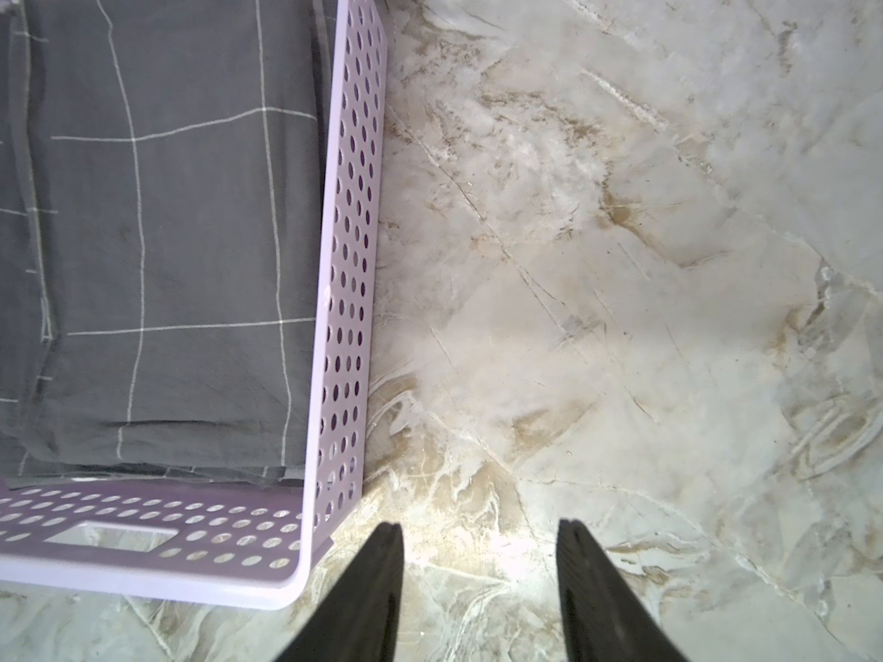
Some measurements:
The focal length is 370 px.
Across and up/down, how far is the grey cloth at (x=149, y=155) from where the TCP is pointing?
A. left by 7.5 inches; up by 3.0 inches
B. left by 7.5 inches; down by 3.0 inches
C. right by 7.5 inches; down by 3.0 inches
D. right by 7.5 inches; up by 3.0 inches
A
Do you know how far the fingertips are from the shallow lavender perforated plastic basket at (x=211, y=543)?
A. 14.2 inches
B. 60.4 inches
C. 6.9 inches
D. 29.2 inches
C
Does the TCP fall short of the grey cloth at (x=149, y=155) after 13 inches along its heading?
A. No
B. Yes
A
